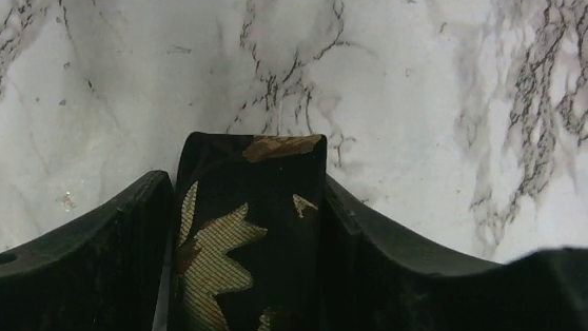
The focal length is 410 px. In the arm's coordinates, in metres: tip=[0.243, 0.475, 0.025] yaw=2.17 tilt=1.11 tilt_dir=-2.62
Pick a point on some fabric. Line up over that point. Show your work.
Fabric: pixel (245, 296)
Spot straight below the gripper: (237, 182)
Offset right in the image ≈ -0.002 m
Offset up in the image ≈ -0.033 m
Image right, in the arm's axes = (cos(yaw), sin(yaw)) = (cos(2.17), sin(2.17)) = (-0.564, 0.826)
Image up, in the arm's axes = (-sin(yaw), cos(yaw)) = (-0.826, -0.564)
Move = offset right × image right + offset up × image up = -0.002 × (-0.564, 0.826) + (-0.033) × (-0.826, -0.564) = (0.028, 0.017) m
Goal = tip + move = (0.243, 0.475) + (0.028, 0.017) = (0.271, 0.492) m
Length of the move = √(0.028² + 0.017²) = 0.033 m
Lined up before moving (within 0.02 m)? 0.033 ≥ 0.02, so no
